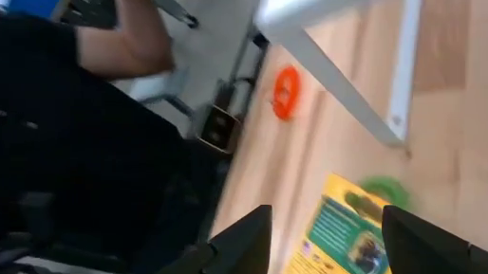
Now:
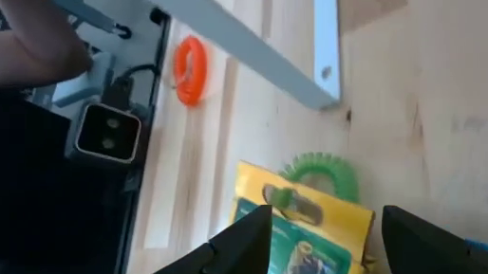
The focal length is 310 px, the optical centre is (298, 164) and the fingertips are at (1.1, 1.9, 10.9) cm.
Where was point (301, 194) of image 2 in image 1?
[372, 201]
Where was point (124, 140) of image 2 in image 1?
[224, 135]
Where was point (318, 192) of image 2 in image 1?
[384, 202]
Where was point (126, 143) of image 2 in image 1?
[225, 137]
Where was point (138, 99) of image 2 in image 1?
[236, 103]
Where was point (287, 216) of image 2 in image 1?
[360, 214]
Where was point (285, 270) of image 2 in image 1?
[351, 247]
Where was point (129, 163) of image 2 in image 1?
[227, 153]
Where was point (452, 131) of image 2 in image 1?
[478, 178]
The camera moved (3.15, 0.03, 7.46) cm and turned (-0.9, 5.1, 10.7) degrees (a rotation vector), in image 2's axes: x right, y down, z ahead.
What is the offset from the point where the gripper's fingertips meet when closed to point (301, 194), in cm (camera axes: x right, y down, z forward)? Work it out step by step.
In image 1: (372, 201)
Lens distortion: small
With the camera's turn undone = (372, 201) rotated by (0.9, -5.1, -10.7) degrees = (348, 184)
Disparity in x = 348 - 301 = 47 px
Pixels from centre = 348 - 298 = 50 px
Depth = (focal length * move right - pixels from centre * move ahead) / disparity = (310 * 3.15 - 50 * 7.46) / 47 = (976.5 - 373) / 47 = 603.5 / 47 = 12.8 cm
Right of the camera = (x - centre x) * depth / focal length = (301 - 298) * 12.8 / 310 = 0.1 cm
Down from the camera = (y - centre y) * depth / focal length = (194 - 164) * 12.8 / 310 = 1.2 cm
From the fingertips = (right, down, depth) - fingertips = (0.1, 1.2, 12.8) - (1.1, 1.9, 10.9) = (-1.0, -0.7, 1.9) cm
Would the fingertips close on that exact spot? no
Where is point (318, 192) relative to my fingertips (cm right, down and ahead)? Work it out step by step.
In image 1: (384, 202)
Lens distortion: small
With the camera's turn undone = (384, 202) rotated by (0.9, -5.1, -10.7) degrees = (360, 183)
Disparity in x = 360 - 318 = 42 px
Pixels from centre = 360 - 298 = 62 px
Depth = (focal length * move right - pixels from centre * move ahead) / disparity = (310 * 3.15 - 62 * 7.46) / 42 = (976.5 - 462.52) / 42 = 513.98 / 42 = 12.2 cm
Right of the camera = (x - centre x) * depth / focal length = (318 - 298) * 12.2 / 310 = 0.8 cm
Down from the camera = (y - centre y) * depth / focal length = (192 - 164) * 12.2 / 310 = 1.1 cm
From the fingertips = (right, down, depth) - fingertips = (0.8, 1.1, 12.2) - (1.1, 1.9, 10.9) = (-0.3, -0.8, 1.3) cm
Would the fingertips close on that exact spot? maybe
